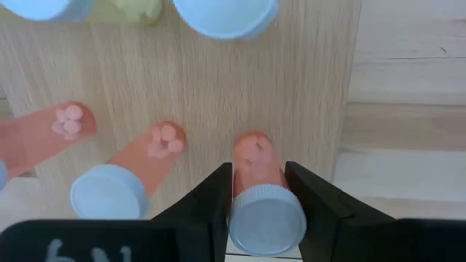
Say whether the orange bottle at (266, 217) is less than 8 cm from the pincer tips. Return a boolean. true
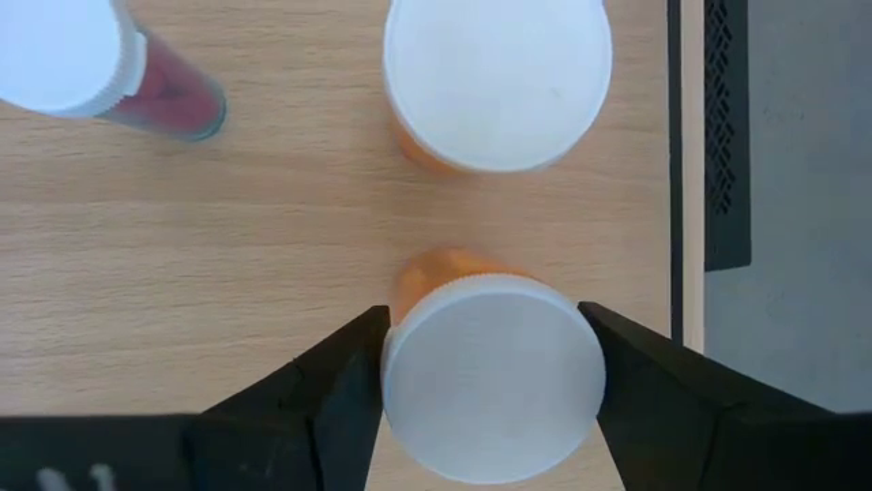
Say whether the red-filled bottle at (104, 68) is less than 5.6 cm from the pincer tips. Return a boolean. false
